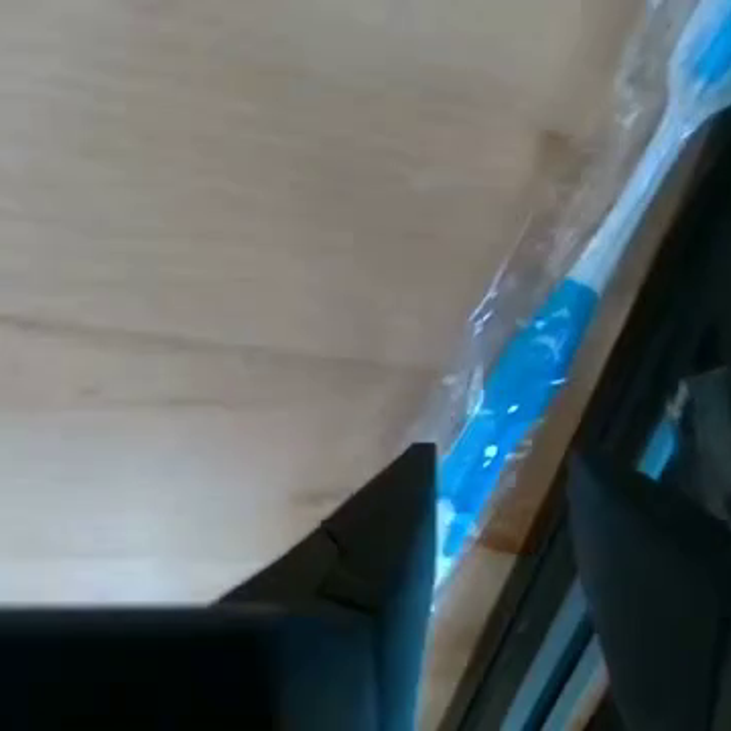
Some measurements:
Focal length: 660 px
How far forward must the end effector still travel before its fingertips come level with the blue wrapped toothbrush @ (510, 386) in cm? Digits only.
2.3

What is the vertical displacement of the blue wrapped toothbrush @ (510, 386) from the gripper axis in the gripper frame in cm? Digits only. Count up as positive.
+0.6

